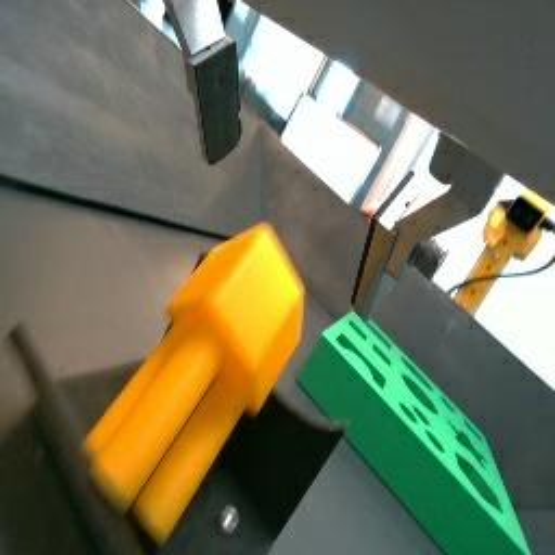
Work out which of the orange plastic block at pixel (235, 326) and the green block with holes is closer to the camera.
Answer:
The orange plastic block.
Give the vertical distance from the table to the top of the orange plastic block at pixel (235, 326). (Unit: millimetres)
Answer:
Approx. 112 mm.
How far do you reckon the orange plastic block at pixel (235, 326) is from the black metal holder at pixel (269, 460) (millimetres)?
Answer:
Approx. 82 mm.
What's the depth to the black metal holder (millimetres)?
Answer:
Approx. 193 mm.
